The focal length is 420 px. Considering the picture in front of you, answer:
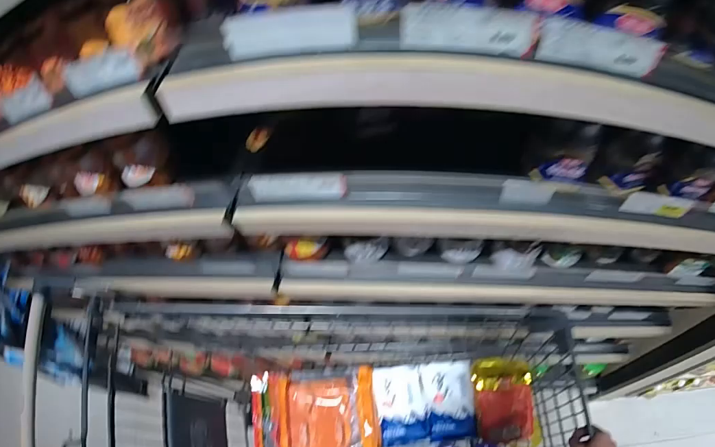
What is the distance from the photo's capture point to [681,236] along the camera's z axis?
17.45 inches

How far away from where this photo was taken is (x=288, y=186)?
468mm

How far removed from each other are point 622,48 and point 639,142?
15.5 cm

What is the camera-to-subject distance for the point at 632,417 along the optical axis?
1.040 metres

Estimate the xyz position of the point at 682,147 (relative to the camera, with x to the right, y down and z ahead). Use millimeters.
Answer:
(347, -104, 360)

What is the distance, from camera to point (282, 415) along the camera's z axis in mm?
801

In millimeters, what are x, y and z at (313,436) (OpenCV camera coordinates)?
(-105, 421, 776)

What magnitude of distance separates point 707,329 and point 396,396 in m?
0.701

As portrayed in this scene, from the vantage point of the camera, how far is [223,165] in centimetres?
53.8

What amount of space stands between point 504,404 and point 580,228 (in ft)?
1.335

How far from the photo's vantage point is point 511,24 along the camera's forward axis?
0.267 metres

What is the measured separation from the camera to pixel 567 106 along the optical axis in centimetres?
28.0

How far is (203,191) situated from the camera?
0.489 metres

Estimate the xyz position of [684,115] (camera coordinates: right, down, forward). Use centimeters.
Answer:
(25.9, -10.5, 26.5)

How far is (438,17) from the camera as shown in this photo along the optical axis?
10.78 inches
